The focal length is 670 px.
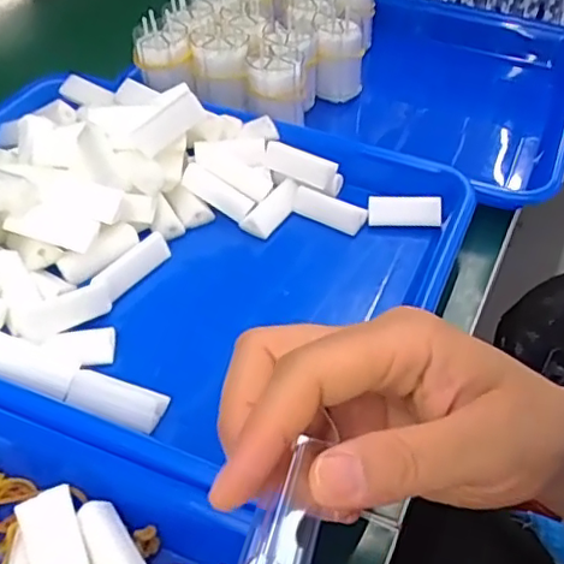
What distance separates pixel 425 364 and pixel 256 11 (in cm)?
38.7

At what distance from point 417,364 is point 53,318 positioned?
0.223 meters

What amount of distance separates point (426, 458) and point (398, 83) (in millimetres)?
494

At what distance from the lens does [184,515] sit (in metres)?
0.285

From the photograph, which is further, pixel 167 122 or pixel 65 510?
pixel 167 122

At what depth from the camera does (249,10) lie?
50.8 cm

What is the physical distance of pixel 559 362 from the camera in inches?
25.85

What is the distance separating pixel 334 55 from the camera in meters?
0.500

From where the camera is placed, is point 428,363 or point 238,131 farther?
point 238,131

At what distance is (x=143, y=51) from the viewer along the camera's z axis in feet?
1.570

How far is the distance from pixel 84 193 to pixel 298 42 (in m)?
0.196

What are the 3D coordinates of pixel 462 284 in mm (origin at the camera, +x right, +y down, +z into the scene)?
(113, 1, 409)

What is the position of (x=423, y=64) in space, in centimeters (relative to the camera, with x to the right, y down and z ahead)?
(13.4, -20.5, 61.0)

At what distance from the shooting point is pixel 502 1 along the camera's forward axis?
0.643m

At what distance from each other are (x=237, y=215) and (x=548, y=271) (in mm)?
1452

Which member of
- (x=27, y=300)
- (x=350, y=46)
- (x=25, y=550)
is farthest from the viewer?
(x=350, y=46)

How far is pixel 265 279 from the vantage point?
397 mm

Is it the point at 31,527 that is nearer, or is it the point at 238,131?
the point at 31,527

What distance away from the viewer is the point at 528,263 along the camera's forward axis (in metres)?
1.666

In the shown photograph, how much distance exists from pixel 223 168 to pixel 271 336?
9.17 inches

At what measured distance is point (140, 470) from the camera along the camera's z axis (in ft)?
0.961

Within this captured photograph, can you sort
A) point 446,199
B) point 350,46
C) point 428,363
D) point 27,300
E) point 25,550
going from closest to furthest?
point 428,363 < point 25,550 < point 27,300 < point 446,199 < point 350,46

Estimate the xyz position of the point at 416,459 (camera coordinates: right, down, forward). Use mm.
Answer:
(39, 51, 191)
